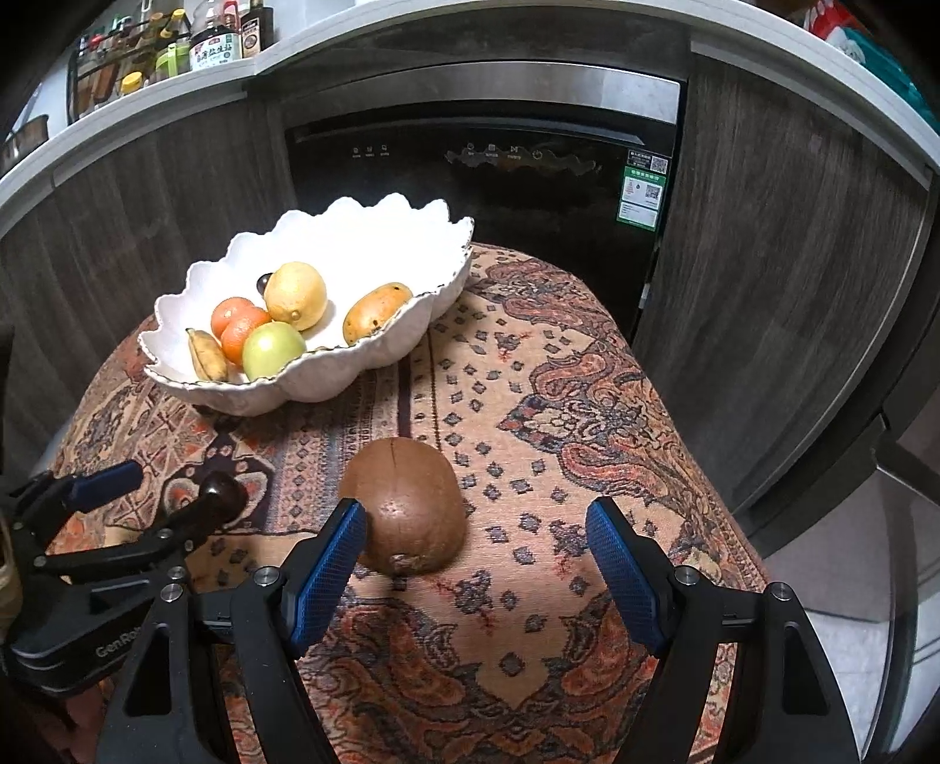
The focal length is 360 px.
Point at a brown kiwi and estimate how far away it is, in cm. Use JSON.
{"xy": [405, 511], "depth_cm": 13.1}
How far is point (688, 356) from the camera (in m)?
0.409
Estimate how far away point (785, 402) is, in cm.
36.1
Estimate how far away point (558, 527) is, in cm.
16.8
